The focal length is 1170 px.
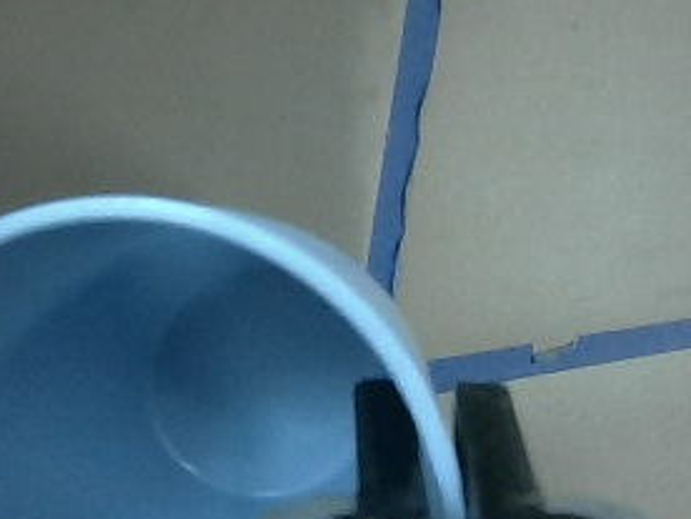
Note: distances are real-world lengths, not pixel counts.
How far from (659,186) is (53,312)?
188mm

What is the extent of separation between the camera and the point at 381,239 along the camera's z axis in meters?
0.27

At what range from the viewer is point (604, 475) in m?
0.35

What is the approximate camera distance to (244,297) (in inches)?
8.66

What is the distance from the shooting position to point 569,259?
12.07 inches

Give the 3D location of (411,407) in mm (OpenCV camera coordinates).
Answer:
(8, 17, 138)

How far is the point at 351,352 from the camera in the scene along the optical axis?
0.736 feet

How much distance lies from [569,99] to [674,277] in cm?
7.6

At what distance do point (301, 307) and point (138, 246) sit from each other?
38mm

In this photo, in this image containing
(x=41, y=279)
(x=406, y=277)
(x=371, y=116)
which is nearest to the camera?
(x=41, y=279)

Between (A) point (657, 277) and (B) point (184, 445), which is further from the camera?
(A) point (657, 277)

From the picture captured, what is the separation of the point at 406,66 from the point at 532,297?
0.08 metres

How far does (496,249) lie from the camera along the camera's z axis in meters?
0.29

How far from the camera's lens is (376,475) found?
134 mm

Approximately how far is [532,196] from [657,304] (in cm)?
6.7

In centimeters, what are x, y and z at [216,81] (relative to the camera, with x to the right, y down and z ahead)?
(-2.5, -3.5, 23.0)

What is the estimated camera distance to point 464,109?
268mm

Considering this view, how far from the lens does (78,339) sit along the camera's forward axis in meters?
0.19

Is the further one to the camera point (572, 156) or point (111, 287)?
point (572, 156)

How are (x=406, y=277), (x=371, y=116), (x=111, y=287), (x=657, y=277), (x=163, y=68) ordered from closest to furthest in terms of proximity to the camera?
(x=111, y=287), (x=163, y=68), (x=371, y=116), (x=406, y=277), (x=657, y=277)

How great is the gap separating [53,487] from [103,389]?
0.063 feet

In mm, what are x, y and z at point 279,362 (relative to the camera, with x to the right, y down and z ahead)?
(-13, 19, 223)

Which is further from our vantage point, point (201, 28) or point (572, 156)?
point (572, 156)
